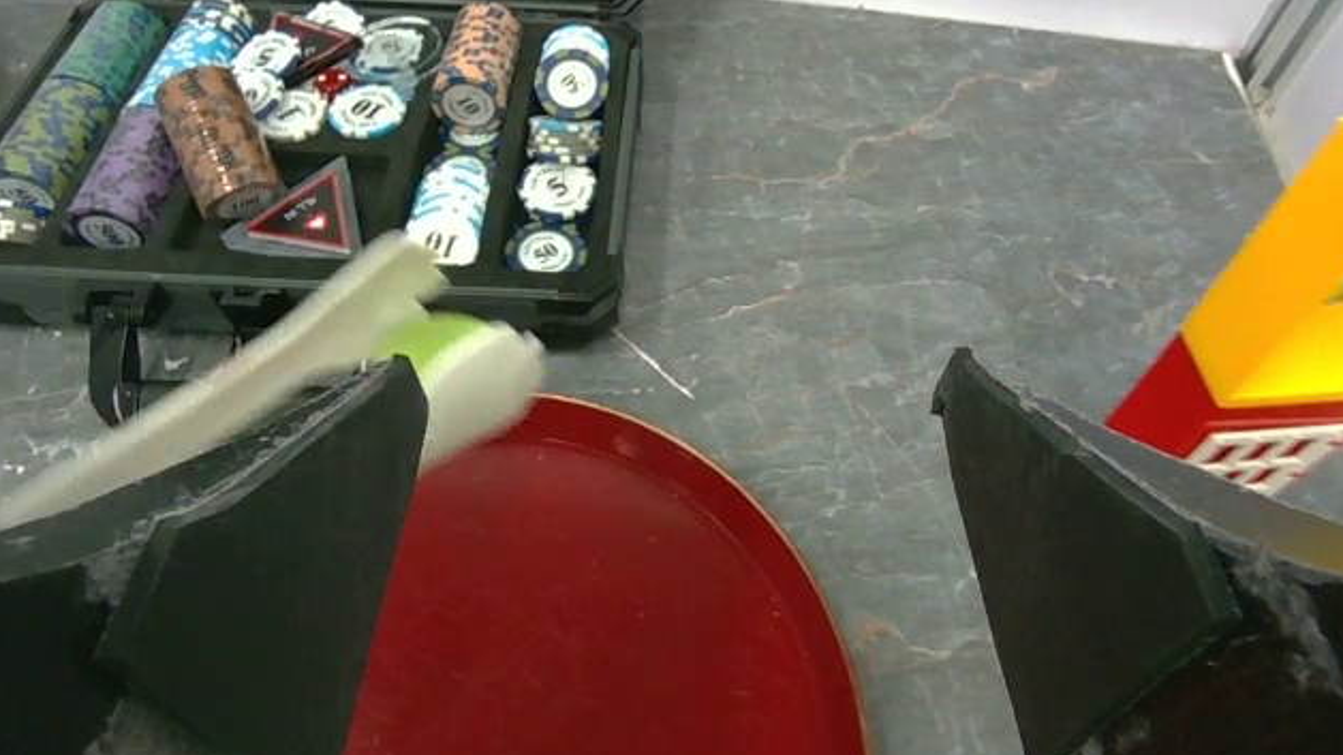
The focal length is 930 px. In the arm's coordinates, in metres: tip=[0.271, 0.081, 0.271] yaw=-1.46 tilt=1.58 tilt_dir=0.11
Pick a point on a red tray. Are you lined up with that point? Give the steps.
Red tray: at (610, 646)
Spot straight below the gripper: (661, 752)
Error right in the picture ≈ -0.021 m
Error up in the picture ≈ 0.039 m
Picture right, in the arm's axes = (cos(yaw), sin(yaw)) = (cos(-1.46), sin(-1.46)) = (0.111, -0.994)
Picture up, in the arm's axes = (-sin(yaw), cos(yaw)) = (0.994, 0.111)
Move = error right × picture right + error up × picture up = -0.021 × (0.111, -0.994) + 0.039 × (0.994, 0.111) = (0.036, 0.025) m
Target = tip + move = (0.271, 0.081) + (0.036, 0.025) = (0.307, 0.106) m
Length of the move = √(0.036² + 0.025²) = 0.044 m
Lined up (within 0.02 m)? 0.044 ≥ 0.02, so no
